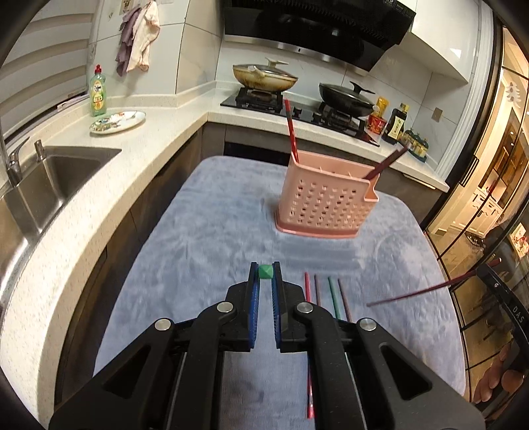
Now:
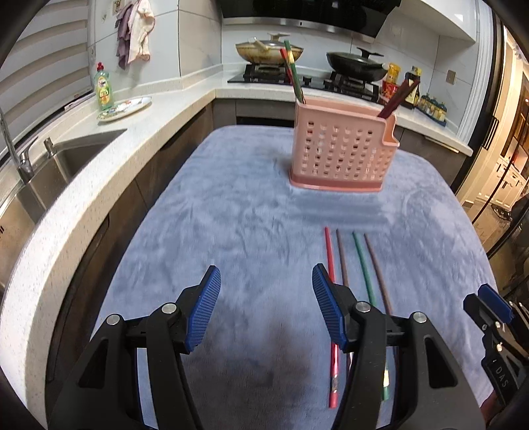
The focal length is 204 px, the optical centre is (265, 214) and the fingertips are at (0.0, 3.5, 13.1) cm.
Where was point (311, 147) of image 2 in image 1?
[300, 200]
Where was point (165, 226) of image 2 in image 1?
[163, 263]
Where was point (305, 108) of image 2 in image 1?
[298, 167]
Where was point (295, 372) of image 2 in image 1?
[280, 391]
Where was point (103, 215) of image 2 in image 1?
[102, 247]
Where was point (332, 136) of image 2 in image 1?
[320, 193]
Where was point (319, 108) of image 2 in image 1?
[311, 169]
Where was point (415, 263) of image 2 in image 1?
[381, 304]
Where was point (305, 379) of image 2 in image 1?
[288, 396]
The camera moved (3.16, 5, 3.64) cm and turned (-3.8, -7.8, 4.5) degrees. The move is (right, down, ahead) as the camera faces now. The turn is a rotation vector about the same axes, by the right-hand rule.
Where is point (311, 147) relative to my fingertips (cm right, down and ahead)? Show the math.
Match in image 1: (300, 200)
Lens distortion: too large to triangulate
Depth by eye: about 29.4 cm
Right of the camera: about 7.2 cm
Down from the camera: about -10.3 cm
Offset = (right, down, depth) - fingertips = (7.2, -10.3, 29.4) - (0.0, 3.5, 13.1) = (7.2, -13.8, 16.3) cm
Would closing now pinch that exact spot? no
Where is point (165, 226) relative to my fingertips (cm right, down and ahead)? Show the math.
Match in image 1: (163, 263)
Lens distortion: too large to triangulate
Depth by eye: about 27.7 cm
Right of the camera: about -14.8 cm
Down from the camera: about 1.8 cm
Offset = (right, down, depth) - fingertips = (-14.8, 1.8, 27.7) - (0.0, 3.5, 13.1) = (-14.8, -1.7, 14.6) cm
Would closing now pinch that exact spot? no
